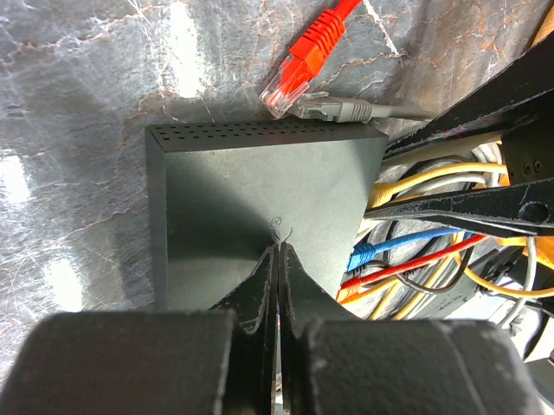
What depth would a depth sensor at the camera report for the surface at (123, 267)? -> Looks like 14.6 centimetres.
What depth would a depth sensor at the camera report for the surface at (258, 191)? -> Looks like 12.7 centimetres.
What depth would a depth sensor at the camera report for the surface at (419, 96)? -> Looks like 19.6 centimetres.
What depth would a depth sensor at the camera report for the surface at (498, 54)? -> Looks like 21.9 centimetres.
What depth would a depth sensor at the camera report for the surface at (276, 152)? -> Looks like 12.3 centimetres.
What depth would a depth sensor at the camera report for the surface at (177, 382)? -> Looks like 3.0 centimetres.
